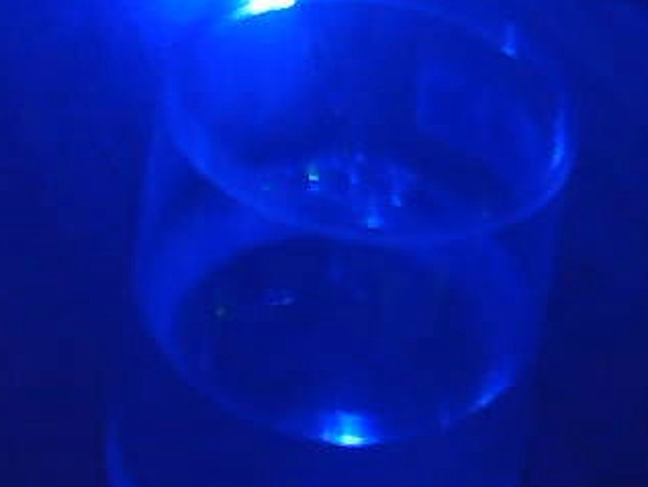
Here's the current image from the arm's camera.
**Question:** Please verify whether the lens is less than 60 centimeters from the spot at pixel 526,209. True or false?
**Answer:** True

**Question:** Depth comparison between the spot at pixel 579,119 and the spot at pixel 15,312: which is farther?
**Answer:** The spot at pixel 579,119

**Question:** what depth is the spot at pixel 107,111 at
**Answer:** 46.4 centimeters

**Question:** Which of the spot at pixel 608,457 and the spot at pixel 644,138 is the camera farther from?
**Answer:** The spot at pixel 644,138

